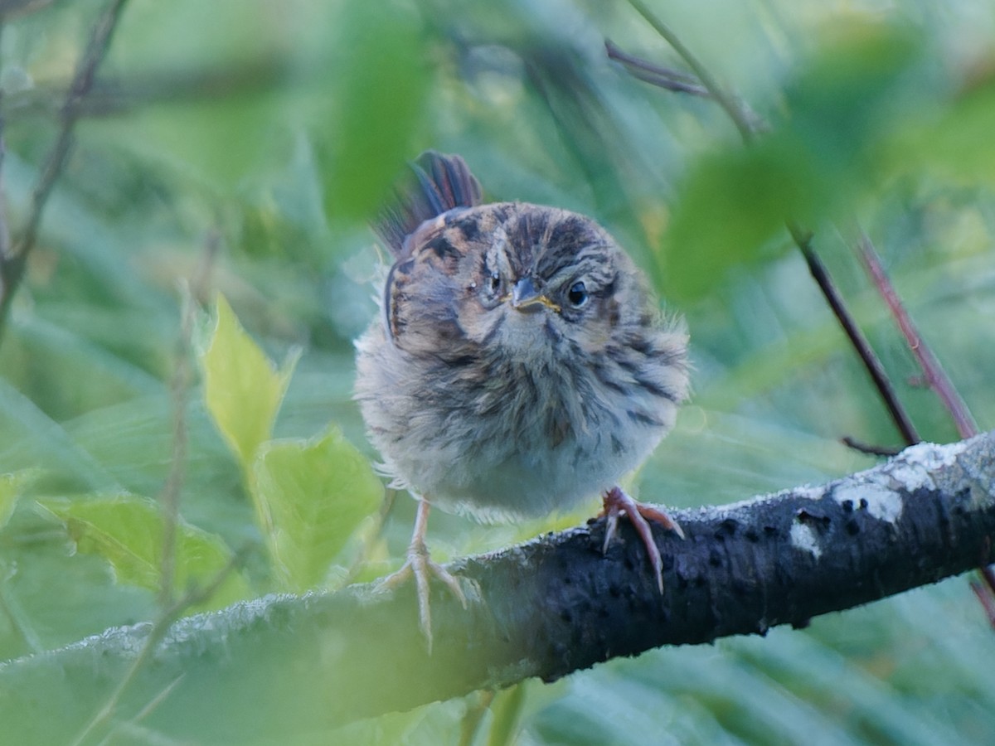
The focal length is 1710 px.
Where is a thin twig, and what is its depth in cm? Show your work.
Location: (180, 419)
Edge pixels: (162, 607), (213, 230)
Apparent size = √((213 − 162)² + (607 − 230)²) = 380 px
Real size ≈ 6.2 cm
Distance from the camera = focal length × real size / apparent size = 1710 × 6.2 / 380 = 27.9 cm
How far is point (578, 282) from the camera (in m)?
0.411
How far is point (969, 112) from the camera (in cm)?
18.3
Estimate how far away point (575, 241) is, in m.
0.417
